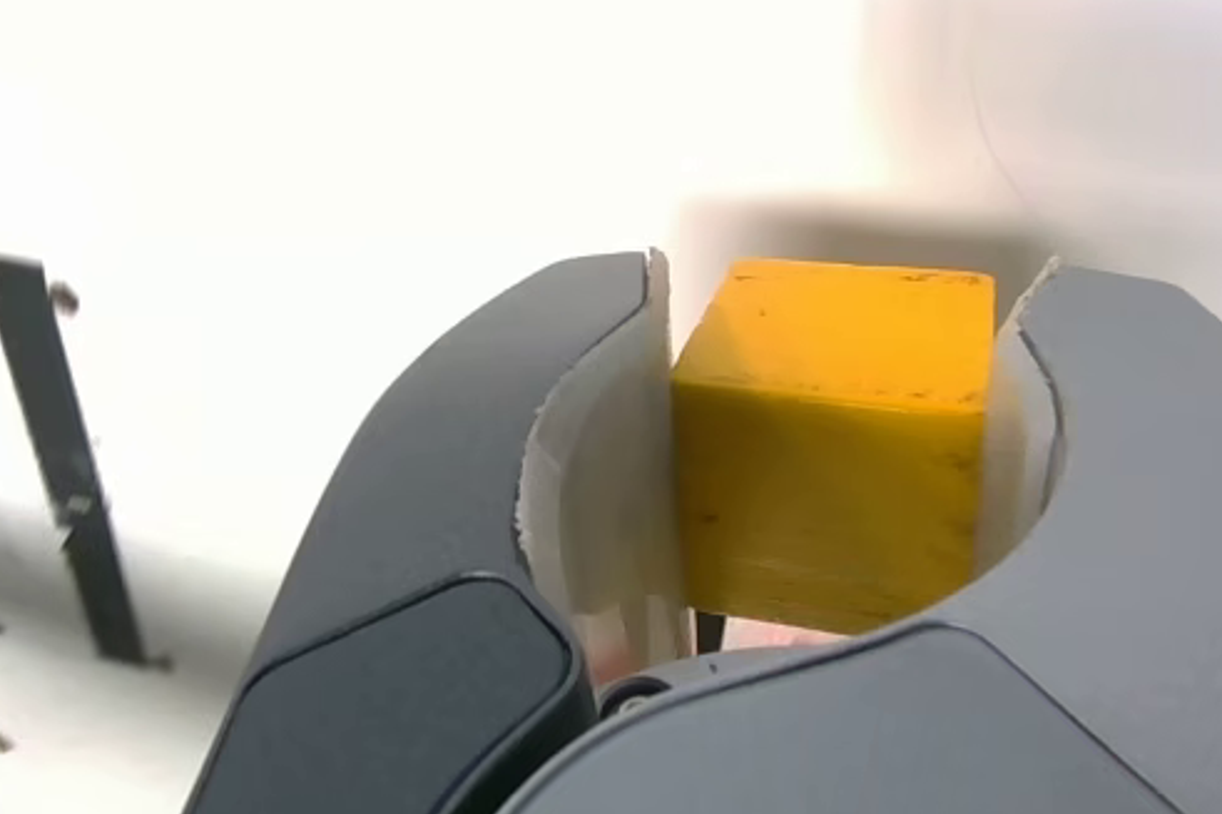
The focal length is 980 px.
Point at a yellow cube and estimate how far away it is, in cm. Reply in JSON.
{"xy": [782, 491], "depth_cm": 12.3}
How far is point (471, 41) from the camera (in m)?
0.202
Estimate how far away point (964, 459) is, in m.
0.114
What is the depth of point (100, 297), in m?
0.253
